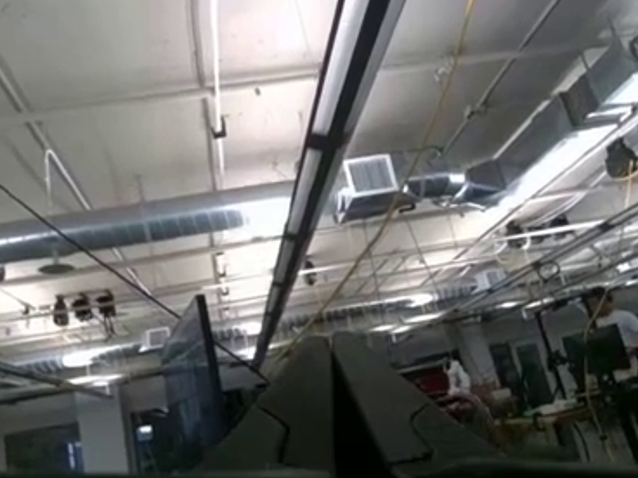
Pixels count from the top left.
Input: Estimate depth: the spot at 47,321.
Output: Roughly 15 ft.
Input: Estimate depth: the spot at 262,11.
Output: Roughly 8 ft.
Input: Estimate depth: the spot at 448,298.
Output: Roughly 17 ft.
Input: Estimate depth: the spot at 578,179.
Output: Roughly 15 ft.
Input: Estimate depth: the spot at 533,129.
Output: Roughly 12 ft.
